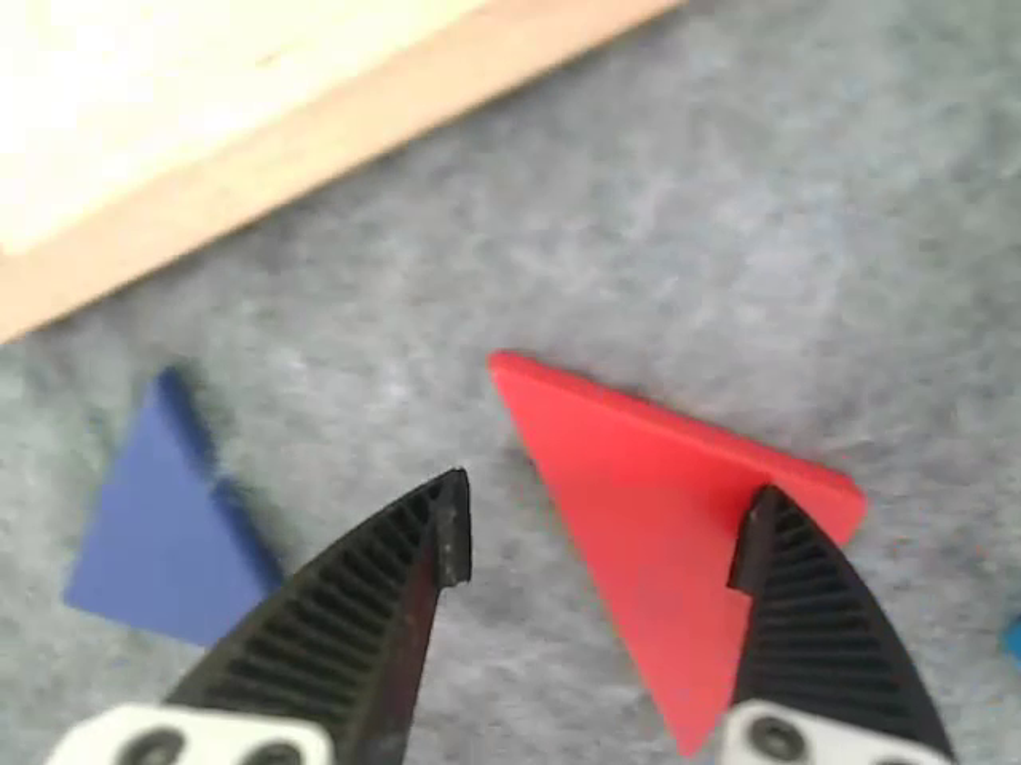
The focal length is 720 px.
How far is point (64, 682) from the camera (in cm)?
16.4
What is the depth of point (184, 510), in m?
0.13
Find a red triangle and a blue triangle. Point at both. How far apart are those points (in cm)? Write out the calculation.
Red triangle: pixel (670, 534), depth ≈ 13.3 cm
Blue triangle: pixel (157, 523), depth ≈ 13.3 cm
Difference in the image plane ≈ 9.4 cm
Depth difference = 13.3 − 13.3 = 0.0 cm
Total distance = √(difference in the image plane² + depth difference²) = √(9.4² + 0.0²) = 9.4 cm
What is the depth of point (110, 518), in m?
0.13
